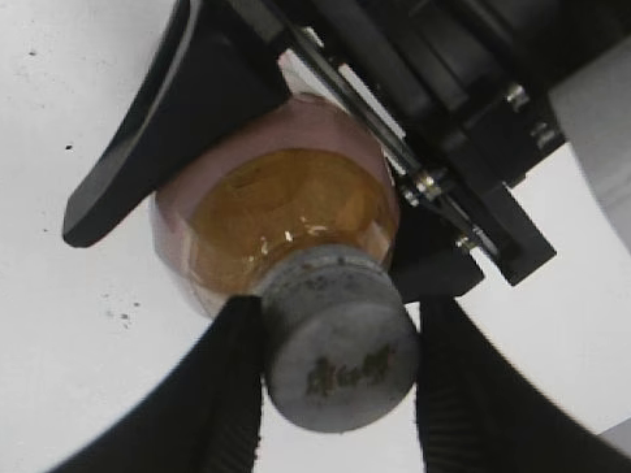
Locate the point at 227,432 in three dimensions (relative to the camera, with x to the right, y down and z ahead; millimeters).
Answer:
(-12, 26, 87)

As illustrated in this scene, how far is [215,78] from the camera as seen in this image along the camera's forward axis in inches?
4.95

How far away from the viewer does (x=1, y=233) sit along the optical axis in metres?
0.307

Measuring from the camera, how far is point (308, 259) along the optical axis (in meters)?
0.120

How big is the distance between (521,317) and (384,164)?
0.981 feet

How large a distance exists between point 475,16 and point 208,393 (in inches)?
3.28

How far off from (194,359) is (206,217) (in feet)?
0.156

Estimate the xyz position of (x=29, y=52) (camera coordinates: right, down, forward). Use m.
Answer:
(-0.120, -0.077, 0.274)

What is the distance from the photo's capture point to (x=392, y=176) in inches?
6.11

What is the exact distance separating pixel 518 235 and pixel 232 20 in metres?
0.104

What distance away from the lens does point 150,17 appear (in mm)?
279

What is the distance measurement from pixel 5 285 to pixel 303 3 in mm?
251

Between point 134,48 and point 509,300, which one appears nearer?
point 134,48

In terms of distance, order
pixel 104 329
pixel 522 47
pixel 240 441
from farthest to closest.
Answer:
1. pixel 104 329
2. pixel 522 47
3. pixel 240 441

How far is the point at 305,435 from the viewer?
41.9 cm

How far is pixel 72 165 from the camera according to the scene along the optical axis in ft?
0.985

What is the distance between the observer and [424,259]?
0.570 ft

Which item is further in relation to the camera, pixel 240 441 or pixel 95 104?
pixel 95 104

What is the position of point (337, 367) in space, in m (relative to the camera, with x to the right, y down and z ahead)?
(0.004, 0.022, 0.109)

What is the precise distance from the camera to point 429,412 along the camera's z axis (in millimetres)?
105

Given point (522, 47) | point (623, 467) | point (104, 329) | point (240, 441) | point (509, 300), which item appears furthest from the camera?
point (509, 300)

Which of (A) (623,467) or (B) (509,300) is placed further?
(B) (509,300)

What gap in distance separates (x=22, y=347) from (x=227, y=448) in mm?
287
